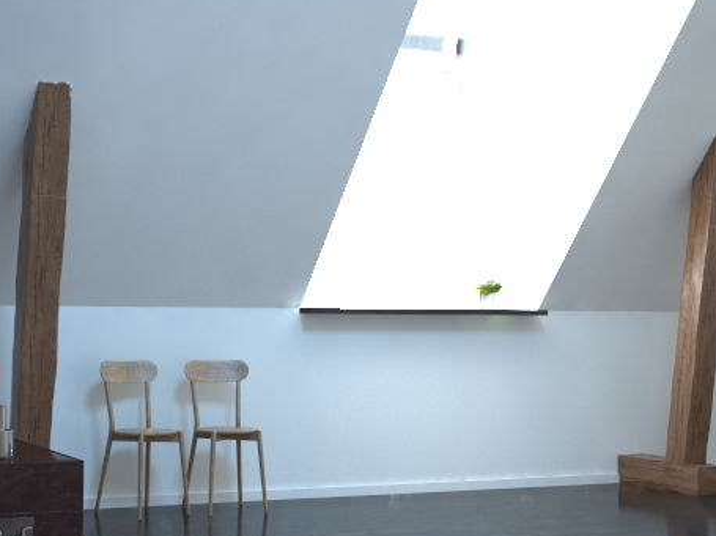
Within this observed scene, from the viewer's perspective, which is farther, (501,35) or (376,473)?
(501,35)

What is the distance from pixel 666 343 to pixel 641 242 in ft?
2.50

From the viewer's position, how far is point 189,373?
6601 mm

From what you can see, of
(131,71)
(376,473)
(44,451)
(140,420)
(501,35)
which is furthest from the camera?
(501,35)

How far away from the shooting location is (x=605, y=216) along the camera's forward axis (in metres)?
7.45

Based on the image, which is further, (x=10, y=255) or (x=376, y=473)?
(x=376, y=473)

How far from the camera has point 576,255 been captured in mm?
7569

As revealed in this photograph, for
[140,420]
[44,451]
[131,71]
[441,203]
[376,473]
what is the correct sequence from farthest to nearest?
[441,203] > [376,473] > [140,420] > [131,71] > [44,451]

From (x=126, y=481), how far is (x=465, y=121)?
7.72 metres

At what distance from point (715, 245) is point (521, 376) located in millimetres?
1211

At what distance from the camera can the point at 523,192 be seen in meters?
7.87

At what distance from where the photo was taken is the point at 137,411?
662 centimetres

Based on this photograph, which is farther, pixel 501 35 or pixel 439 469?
pixel 501 35

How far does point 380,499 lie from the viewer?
705 cm

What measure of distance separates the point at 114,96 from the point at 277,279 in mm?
1451

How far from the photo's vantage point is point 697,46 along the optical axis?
690 cm

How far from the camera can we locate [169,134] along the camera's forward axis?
19.8 feet

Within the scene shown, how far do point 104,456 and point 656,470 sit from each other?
306 centimetres

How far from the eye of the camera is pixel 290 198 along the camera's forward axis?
6.55 meters

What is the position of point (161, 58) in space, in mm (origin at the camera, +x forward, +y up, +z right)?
(5778, 877, -822)

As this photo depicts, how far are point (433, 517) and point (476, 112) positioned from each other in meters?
7.72

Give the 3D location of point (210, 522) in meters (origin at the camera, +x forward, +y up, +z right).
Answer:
(6.13, -1.12, -0.65)

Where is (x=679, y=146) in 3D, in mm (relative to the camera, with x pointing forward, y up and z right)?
(7316, 621, 1626)
